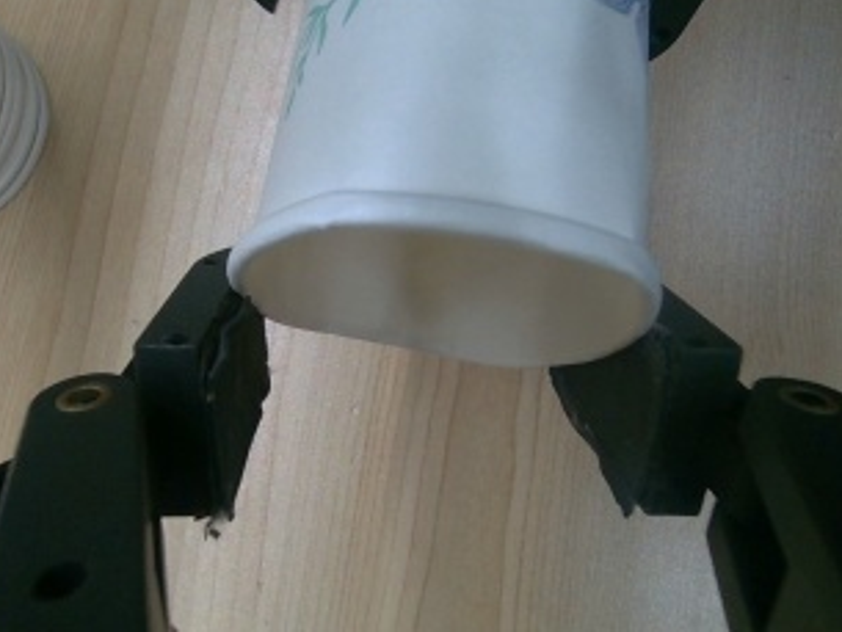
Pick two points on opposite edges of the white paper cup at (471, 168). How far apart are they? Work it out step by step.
Real size ≈ 4.6 cm
Edge pixels: (269, 168), (647, 168)
Size in the image = 647 - 269 = 378 px
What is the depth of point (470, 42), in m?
0.07
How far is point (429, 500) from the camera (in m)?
0.17
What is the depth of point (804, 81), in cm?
17.5
